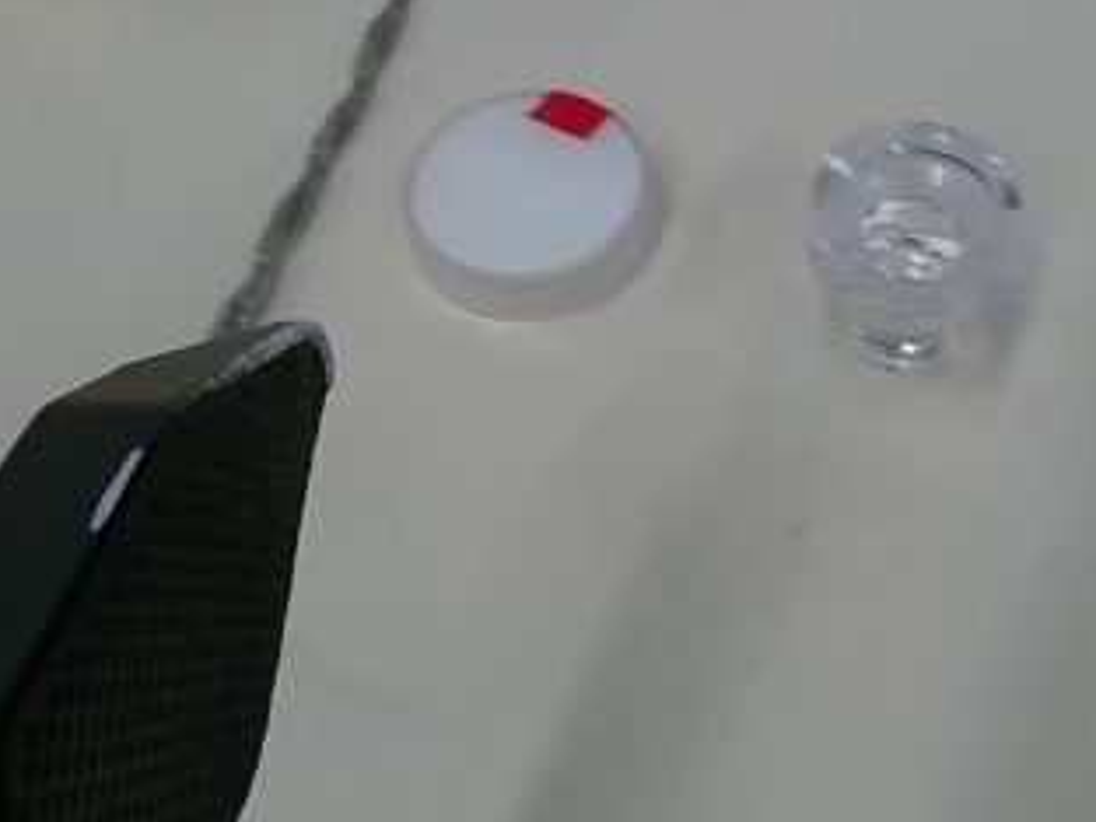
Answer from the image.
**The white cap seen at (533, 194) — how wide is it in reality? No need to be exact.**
My estimate is 4 cm.

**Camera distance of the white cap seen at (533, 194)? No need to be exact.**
Maybe 21 cm.

